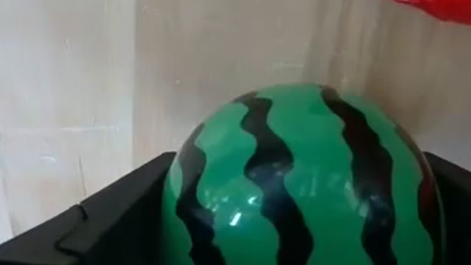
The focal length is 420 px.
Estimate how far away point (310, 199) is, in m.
0.068
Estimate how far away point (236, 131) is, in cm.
7.7
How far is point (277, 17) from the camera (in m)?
0.105
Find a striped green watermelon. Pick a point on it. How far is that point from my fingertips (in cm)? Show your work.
Where the fingertips would meet: at (305, 174), depth: about 11.0 cm
Striped green watermelon: at (302, 224), depth: about 6.8 cm
Forward = object depth - fingertip depth = 6.8 - 11.0 = -4.2 cm
Right of the fingertips: about -0.4 cm
Down from the fingertips: about 0.1 cm
Distance = sqrt(forward^2 + right^2 + down^2) = sqrt((-4.2)^2 + (-0.4)^2 + 0.1^2) = 4.2 cm
